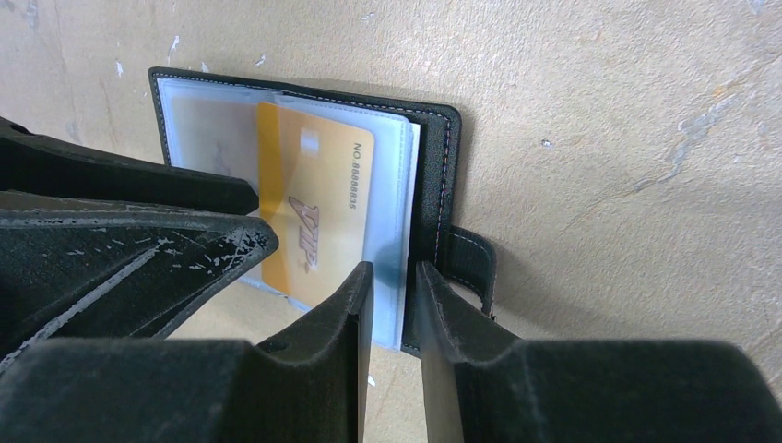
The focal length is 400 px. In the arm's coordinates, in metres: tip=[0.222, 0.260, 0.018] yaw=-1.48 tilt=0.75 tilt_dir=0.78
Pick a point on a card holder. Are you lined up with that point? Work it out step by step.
Card holder: pixel (449, 246)
Spot straight below the gripper: (395, 268)
Offset right in the picture ≈ 0.019 m
Offset up in the picture ≈ 0.010 m
Picture right, in the arm's axes = (cos(yaw), sin(yaw)) = (cos(-1.48), sin(-1.48)) = (0.091, -0.996)
Picture up, in the arm's axes = (-sin(yaw), cos(yaw)) = (0.996, 0.091)
Move = offset right × picture right + offset up × picture up = 0.019 × (0.091, -0.996) + 0.010 × (0.996, 0.091) = (0.012, -0.018) m
Goal = tip + move = (0.222, 0.260) + (0.012, -0.018) = (0.234, 0.242) m
Distance to move = √(0.012² + (-0.018)²) = 0.022 m
Lined up (within 0.02 m)? 0.022 ≥ 0.02, so no
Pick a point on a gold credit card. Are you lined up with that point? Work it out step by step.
Gold credit card: pixel (316, 151)
Spot straight below the gripper: (395, 268)
Offset right in the picture ≈ -0.030 m
Offset up in the picture ≈ 0.042 m
Picture right, in the arm's axes = (cos(yaw), sin(yaw)) = (cos(-1.48), sin(-1.48)) = (0.091, -0.996)
Picture up, in the arm's axes = (-sin(yaw), cos(yaw)) = (0.996, 0.091)
Move = offset right × picture right + offset up × picture up = -0.030 × (0.091, -0.996) + 0.042 × (0.996, 0.091) = (0.039, 0.034) m
Goal = tip + move = (0.222, 0.260) + (0.039, 0.034) = (0.261, 0.294) m
Distance to move = √(0.039² + 0.034²) = 0.052 m
Lined up (within 0.02 m)? 0.052 ≥ 0.02, so no
